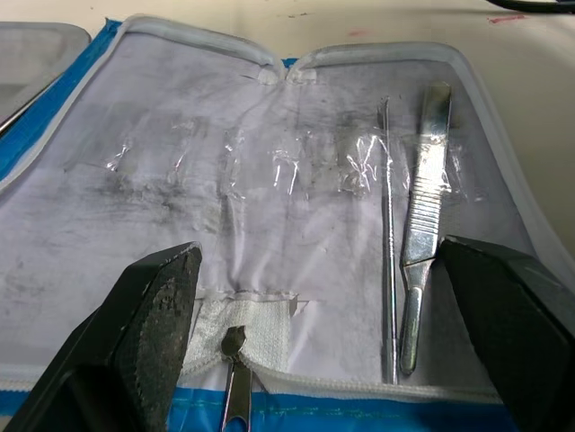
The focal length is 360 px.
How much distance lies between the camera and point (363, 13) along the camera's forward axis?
0.207 meters

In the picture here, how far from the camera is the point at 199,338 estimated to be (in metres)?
0.090

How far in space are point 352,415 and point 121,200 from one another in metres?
0.091

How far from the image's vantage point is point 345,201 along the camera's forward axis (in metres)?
0.112

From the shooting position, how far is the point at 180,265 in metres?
0.084

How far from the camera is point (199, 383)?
3.27 inches

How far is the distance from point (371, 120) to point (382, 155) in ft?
0.069

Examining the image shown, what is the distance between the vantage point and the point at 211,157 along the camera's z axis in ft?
0.411

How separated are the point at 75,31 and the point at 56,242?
152mm

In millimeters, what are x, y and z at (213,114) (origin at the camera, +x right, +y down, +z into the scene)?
(-30, -40, 141)

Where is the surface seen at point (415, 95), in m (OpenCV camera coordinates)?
(0.051, -0.048, 0.143)

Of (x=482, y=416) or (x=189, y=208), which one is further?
(x=189, y=208)

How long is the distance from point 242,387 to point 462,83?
0.447ft

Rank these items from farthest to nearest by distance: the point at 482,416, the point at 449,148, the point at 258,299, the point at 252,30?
1. the point at 252,30
2. the point at 449,148
3. the point at 258,299
4. the point at 482,416

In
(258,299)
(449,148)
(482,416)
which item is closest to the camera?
(482,416)

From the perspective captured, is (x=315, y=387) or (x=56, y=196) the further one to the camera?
(x=56, y=196)

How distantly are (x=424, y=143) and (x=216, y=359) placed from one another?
9.6 cm

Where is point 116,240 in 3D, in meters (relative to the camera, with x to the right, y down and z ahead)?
(-0.052, 0.007, 0.107)

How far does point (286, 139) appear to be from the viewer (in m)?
0.130

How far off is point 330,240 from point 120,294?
0.191ft

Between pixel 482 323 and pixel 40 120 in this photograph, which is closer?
pixel 482 323

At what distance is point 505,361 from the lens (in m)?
0.070

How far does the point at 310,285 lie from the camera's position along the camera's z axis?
3.82 inches
